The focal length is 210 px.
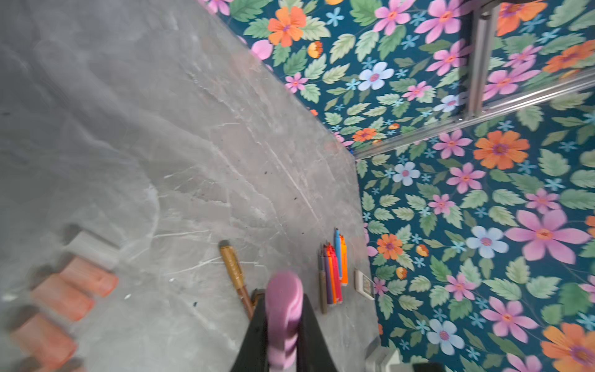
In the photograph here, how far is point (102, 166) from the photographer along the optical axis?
0.20 m

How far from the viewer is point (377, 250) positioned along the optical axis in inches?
31.65

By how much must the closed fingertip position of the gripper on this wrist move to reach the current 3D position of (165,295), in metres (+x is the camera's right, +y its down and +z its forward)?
(-0.123, 0.052, 0.120)

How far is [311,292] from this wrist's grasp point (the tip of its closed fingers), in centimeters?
36.6

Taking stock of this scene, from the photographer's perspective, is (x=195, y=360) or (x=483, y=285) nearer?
(x=195, y=360)

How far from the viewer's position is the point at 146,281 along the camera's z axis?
204 mm

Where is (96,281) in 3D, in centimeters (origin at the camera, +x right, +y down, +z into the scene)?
(-15.2, 7.0, 16.6)

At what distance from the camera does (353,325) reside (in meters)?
0.55

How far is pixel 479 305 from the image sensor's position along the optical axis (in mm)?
607

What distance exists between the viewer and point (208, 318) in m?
0.24

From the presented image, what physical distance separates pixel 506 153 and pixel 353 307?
0.64 metres

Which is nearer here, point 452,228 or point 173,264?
point 173,264

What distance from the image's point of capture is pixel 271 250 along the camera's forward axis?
356 mm

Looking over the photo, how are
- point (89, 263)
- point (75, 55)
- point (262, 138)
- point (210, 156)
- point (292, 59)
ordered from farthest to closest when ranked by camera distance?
1. point (292, 59)
2. point (262, 138)
3. point (210, 156)
4. point (75, 55)
5. point (89, 263)

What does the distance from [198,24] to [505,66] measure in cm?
73.3

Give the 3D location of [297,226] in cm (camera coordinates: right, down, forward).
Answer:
(2.3, 7.3, 43.1)

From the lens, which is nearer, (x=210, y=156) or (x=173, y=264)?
(x=173, y=264)

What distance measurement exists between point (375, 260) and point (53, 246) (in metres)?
0.86

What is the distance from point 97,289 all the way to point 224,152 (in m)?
0.20

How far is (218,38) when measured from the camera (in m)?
0.36

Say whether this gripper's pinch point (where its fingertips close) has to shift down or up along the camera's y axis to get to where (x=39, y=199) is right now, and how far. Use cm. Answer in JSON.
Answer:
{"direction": "up", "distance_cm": 4.3}

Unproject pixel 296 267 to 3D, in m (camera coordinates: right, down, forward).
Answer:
(0.021, 0.142, 0.402)

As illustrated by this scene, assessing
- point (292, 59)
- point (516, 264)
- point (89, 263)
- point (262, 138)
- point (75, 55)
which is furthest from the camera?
point (516, 264)

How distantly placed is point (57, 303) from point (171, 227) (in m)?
0.10

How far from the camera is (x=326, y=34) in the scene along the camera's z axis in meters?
0.44

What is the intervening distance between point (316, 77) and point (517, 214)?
68.3cm

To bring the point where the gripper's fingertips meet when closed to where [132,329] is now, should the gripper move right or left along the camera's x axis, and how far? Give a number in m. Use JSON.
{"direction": "left", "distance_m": 0.138}
